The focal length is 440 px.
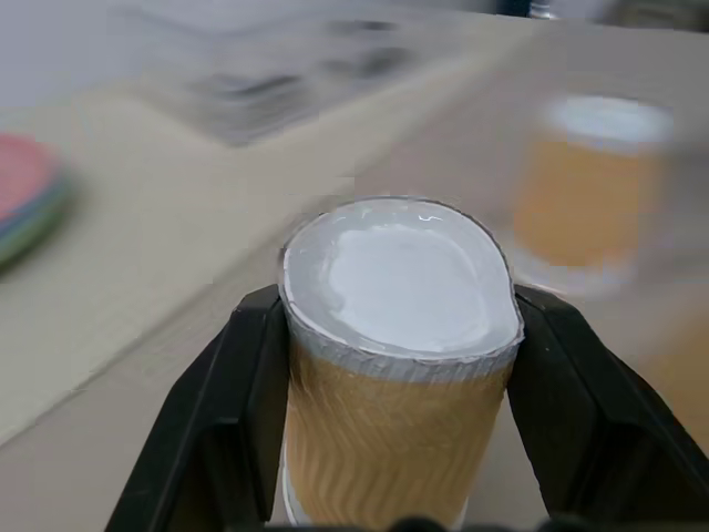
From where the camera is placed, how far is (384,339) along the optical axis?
7.5cm

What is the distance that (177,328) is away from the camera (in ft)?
0.76

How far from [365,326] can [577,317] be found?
0.125 ft

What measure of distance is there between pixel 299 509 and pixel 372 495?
0.03m

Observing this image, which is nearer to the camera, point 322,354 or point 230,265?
point 322,354

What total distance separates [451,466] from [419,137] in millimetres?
333

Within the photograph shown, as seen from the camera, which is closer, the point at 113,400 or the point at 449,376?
the point at 449,376

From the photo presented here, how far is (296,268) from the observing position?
91mm

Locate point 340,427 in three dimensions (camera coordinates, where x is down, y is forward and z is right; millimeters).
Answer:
(30, 81, -3)

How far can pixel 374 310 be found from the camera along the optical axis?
0.267ft

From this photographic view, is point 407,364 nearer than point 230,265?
Yes

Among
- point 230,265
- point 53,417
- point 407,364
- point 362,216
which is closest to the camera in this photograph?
point 407,364

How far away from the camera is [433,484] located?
87 millimetres

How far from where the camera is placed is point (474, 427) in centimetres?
8.3

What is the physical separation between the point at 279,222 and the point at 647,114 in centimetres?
21.6

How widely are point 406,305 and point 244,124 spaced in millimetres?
343

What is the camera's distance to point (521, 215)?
0.23 m

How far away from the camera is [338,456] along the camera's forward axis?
8.5 centimetres

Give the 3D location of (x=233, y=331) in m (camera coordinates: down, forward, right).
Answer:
(0.011, 0.076, -0.021)

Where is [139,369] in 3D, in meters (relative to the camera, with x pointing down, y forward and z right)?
(0.050, 0.214, -0.106)

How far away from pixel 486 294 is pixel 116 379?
7.64 inches

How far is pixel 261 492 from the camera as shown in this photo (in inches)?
2.63

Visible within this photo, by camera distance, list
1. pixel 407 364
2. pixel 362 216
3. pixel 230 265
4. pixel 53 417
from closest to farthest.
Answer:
pixel 407 364, pixel 362 216, pixel 53 417, pixel 230 265
